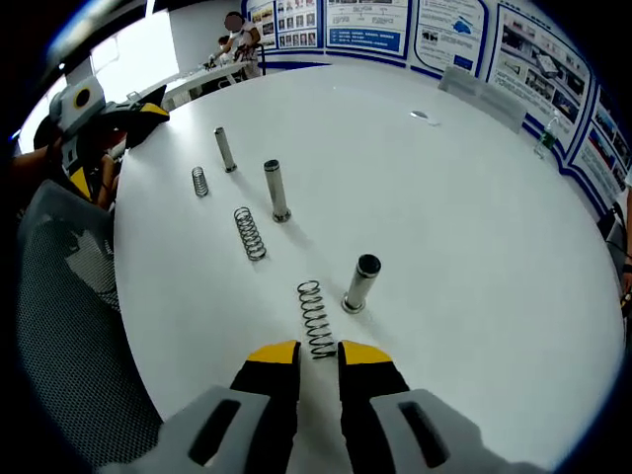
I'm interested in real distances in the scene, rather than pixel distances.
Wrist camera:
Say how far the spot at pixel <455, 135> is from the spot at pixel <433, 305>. ~14.6 inches
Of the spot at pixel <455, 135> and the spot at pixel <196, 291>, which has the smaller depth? the spot at pixel <196, 291>
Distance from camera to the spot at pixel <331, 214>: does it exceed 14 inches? nope
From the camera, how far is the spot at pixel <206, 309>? ~5.4 inches
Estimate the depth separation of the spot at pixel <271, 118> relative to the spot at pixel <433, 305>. ~7.3 inches
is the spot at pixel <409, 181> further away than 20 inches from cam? nope
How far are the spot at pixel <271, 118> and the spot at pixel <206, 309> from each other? ~13.2 inches
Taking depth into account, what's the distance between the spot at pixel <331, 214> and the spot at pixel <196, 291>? ~5.3 inches
